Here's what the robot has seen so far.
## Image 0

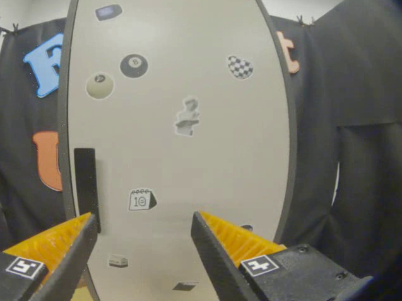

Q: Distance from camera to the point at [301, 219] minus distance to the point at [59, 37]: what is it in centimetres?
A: 30.1
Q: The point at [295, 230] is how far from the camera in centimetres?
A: 100.8
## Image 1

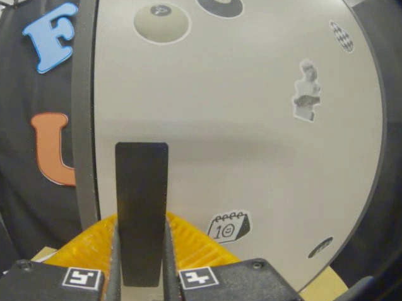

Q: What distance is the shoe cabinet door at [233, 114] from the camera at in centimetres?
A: 15.7
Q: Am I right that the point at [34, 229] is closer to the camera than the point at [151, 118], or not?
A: No.
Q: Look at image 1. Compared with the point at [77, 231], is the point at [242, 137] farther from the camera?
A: No.
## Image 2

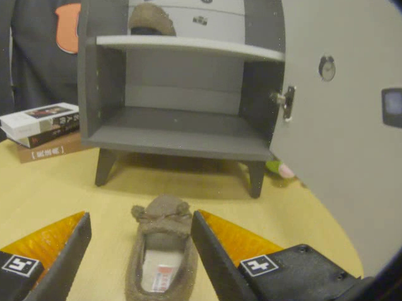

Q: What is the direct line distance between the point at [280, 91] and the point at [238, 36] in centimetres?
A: 28.7
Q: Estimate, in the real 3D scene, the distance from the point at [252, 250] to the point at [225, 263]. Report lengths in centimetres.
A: 2.0
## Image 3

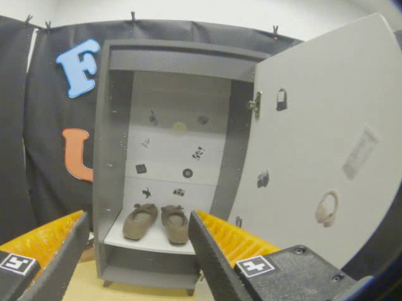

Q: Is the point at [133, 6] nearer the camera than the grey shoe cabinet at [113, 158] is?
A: No.
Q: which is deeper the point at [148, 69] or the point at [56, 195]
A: point at [56, 195]
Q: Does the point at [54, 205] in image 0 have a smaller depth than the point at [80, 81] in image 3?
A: Yes.
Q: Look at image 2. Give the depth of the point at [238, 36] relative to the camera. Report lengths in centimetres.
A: 51.1
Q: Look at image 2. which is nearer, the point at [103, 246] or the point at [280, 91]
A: point at [103, 246]
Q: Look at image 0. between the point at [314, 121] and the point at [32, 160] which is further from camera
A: point at [314, 121]
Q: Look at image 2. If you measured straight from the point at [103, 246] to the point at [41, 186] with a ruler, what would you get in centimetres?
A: 22.8
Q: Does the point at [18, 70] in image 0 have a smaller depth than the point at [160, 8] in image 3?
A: Yes.
